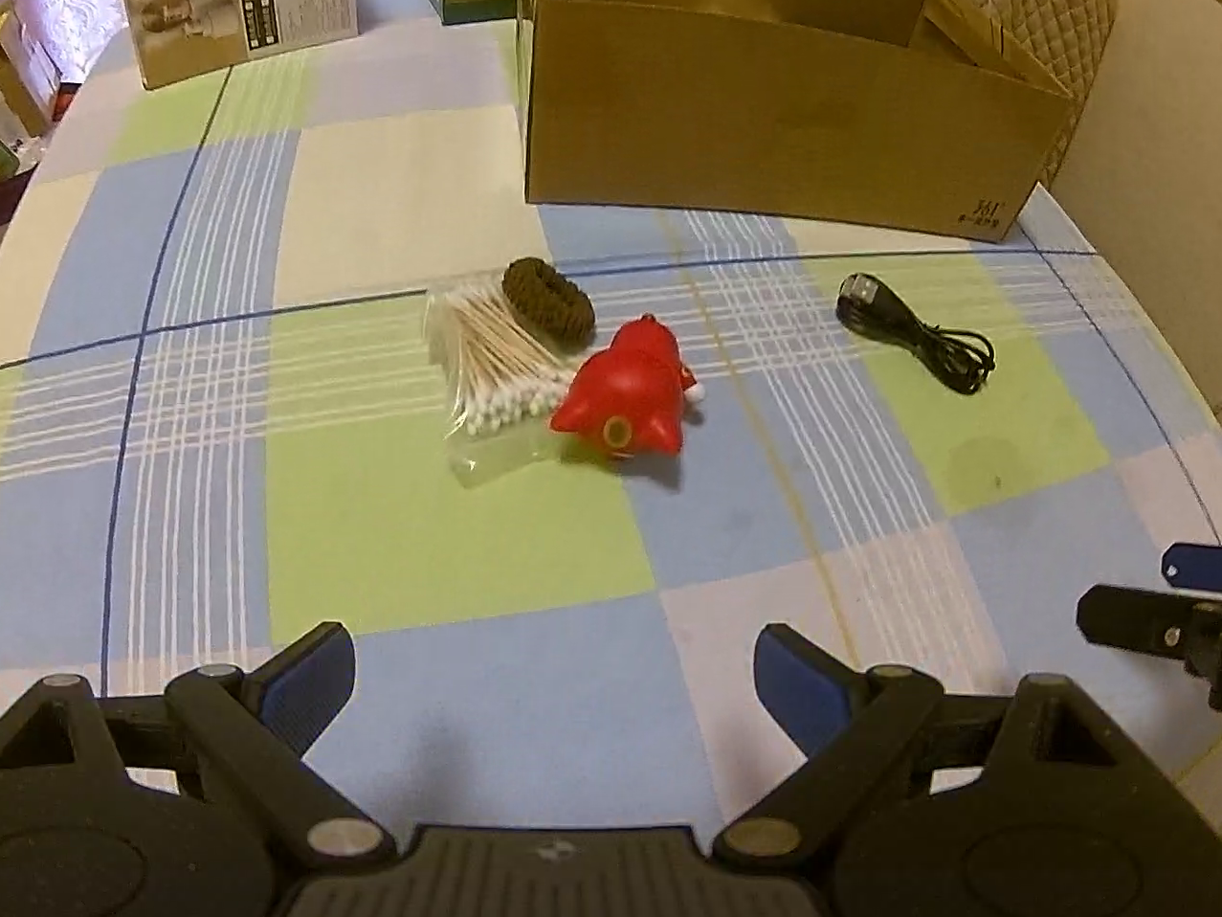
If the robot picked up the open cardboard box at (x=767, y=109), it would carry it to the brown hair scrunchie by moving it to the left in the frame.
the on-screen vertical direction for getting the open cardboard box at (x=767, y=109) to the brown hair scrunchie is down
